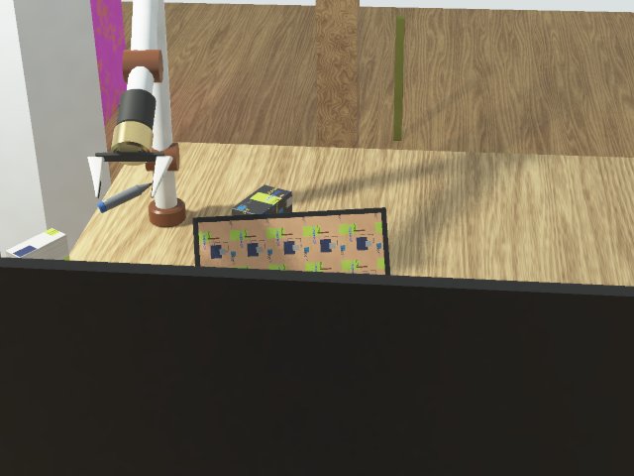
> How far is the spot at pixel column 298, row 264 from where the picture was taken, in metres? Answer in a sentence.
From the lens, the spot at pixel column 298, row 264 is about 1.90 m away.
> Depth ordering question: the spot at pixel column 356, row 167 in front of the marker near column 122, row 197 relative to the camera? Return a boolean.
False
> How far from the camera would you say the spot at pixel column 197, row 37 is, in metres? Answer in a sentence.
The camera is separated from the spot at pixel column 197, row 37 by 5.79 m.
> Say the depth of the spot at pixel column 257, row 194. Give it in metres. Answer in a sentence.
The distance between the lens and the spot at pixel column 257, row 194 is 2.19 m.
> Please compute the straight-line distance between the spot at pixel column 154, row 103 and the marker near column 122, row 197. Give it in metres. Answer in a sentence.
The marker near column 122, row 197 lies at a distance from the spot at pixel column 154, row 103 of about 0.19 m.
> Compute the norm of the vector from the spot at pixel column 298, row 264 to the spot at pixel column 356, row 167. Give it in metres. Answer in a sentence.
Measured point to point, the spot at pixel column 298, row 264 and the spot at pixel column 356, row 167 are 0.61 m apart.
